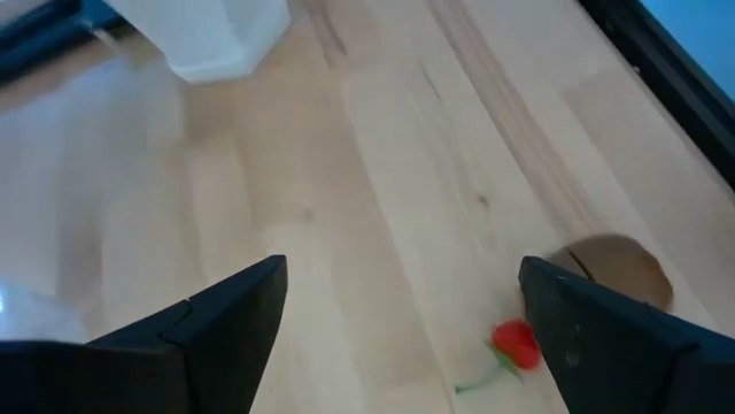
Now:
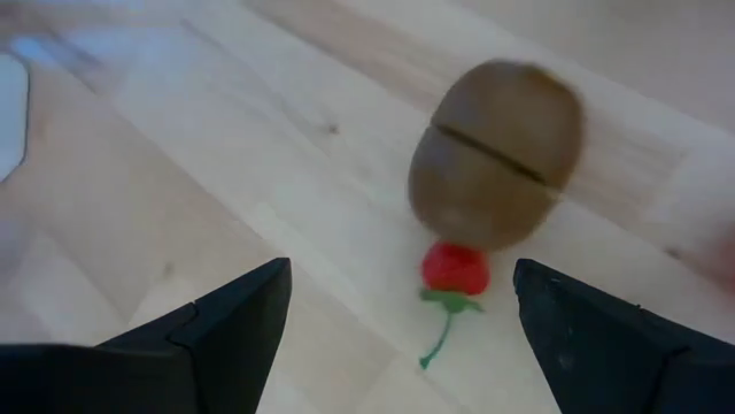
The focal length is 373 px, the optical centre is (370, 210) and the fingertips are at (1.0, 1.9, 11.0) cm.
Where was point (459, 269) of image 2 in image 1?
[522, 346]
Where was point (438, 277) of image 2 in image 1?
[502, 341]
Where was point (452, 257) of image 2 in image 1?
[522, 334]
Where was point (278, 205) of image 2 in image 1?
[415, 223]
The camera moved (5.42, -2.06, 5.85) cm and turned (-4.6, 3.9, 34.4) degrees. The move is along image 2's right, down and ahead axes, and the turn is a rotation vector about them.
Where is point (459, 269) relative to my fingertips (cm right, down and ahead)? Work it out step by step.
Same point in image 1: (522, 346)
Lens distortion: small
Corrected for the turn = (522, 346) rotated by (4.6, -3.9, -34.4) degrees = (531, 215)
Shift in x = 531 − 459 = 72 px
Pixels from centre = 531 − 370 = 161 px
Depth = (focal length × move right − pixels from centre × move ahead) / shift = (373 × 5.42 − 161 × 5.85) / 72 = (2021.66 − 941.85) / 72 = 1079.81 / 72 = 15.0 cm
Right of the camera = (x − centre x) × depth / focal length = (459 − 370) × 15.0 / 373 = 3.6 cm
Down from the camera = (y − centre y) × depth / focal length = (269 − 210) × 15.0 / 373 = 2.4 cm
Offset = (right, down, depth) − fingertips = (3.6, 2.4, 15.0) − (1.0, 1.9, 11.0) = (2.6, 0.5, 4.0) cm
If I closed now, would that point be between the fingertips? no
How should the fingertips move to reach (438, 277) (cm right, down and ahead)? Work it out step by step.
Same point in image 1: (502, 341)
Lens distortion: small
Corrected for the turn = (502, 341) rotated by (4.6, -3.9, -34.4) degrees = (514, 222)
Shift in x = 514 − 438 = 76 px
Pixels from centre = 514 − 370 = 144 px
Depth = (focal length × move right − pixels from centre × move ahead) / shift = (373 × 5.42 − 144 × 5.85) / 76 = (2021.66 − 842.4) / 76 = 1179.26 / 76 = 15.5 cm
Right of the camera = (x − centre x) × depth / focal length = (438 − 370) × 15.5 / 373 = 2.8 cm
Down from the camera = (y − centre y) × depth / focal length = (277 − 210) × 15.5 / 373 = 2.8 cm
Offset = (right, down, depth) − fingertips = (2.8, 2.8, 15.5) − (1.0, 1.9, 11.0) = (1.8, 0.9, 4.5) cm
If I closed now, would that point be between the fingertips? no
